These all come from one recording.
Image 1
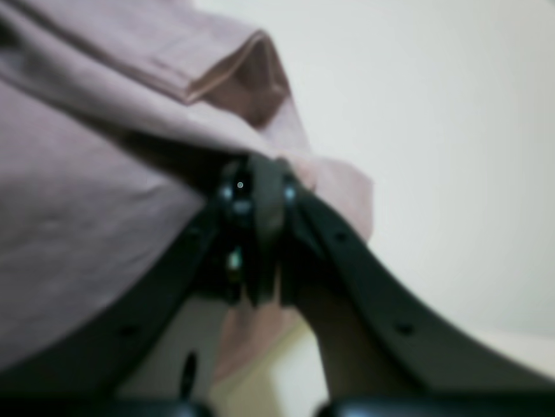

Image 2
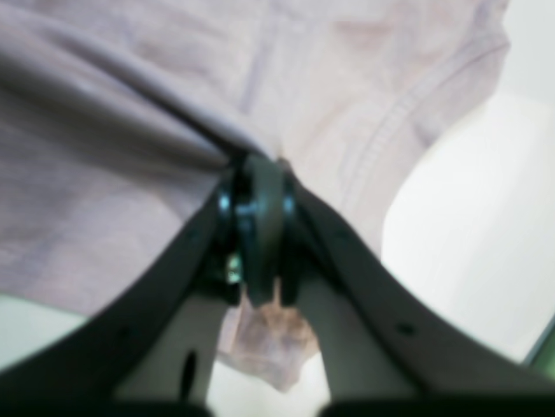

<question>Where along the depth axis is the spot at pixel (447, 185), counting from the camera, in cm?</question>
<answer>19.6 centimeters</answer>
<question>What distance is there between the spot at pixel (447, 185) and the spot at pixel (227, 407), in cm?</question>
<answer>17.0 centimeters</answer>
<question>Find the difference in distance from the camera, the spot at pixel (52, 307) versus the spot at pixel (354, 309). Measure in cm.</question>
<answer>7.6 centimeters</answer>
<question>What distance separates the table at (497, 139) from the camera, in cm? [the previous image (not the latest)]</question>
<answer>27.6 centimeters</answer>
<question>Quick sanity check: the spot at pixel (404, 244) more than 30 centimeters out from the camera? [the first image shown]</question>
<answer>Nope</answer>
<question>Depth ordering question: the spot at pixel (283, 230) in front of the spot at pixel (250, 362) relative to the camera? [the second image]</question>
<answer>Yep</answer>
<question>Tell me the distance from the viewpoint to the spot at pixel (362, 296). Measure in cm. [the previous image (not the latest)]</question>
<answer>6.6 centimeters</answer>
